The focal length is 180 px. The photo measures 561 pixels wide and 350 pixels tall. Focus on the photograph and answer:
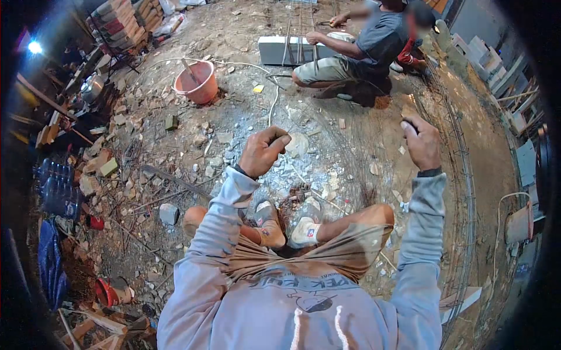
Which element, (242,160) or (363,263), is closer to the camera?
(242,160)

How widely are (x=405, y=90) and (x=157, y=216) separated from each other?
79.11 inches

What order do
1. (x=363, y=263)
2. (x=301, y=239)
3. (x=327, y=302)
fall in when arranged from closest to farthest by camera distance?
(x=327, y=302) < (x=363, y=263) < (x=301, y=239)

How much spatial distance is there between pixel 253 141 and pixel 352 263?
1.486 ft

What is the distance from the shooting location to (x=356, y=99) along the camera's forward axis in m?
1.094

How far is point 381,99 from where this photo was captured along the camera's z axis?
1.103 metres

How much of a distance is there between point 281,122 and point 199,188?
0.585 metres

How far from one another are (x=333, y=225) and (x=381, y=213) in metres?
0.190

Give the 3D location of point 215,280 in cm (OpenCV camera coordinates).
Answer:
(-10.2, 18.5, 24.8)

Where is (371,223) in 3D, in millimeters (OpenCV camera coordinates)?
(298, 164, 488)

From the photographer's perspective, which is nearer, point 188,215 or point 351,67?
point 188,215

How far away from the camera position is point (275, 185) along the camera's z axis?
0.893 m

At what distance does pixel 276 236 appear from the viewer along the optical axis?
730 mm

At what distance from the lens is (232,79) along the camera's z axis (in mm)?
1148

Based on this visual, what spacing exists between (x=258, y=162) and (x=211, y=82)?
2.832 ft

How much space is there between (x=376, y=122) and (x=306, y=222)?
2.724 ft

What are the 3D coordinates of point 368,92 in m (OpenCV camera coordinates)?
(0.675, -0.571, 1.101)

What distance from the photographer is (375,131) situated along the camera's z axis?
1015mm

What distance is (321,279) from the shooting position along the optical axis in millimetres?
322

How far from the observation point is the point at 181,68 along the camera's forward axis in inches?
53.10

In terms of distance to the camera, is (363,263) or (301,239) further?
(301,239)

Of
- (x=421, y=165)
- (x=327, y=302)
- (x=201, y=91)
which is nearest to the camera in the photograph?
(x=327, y=302)

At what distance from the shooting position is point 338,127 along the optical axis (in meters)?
1.019
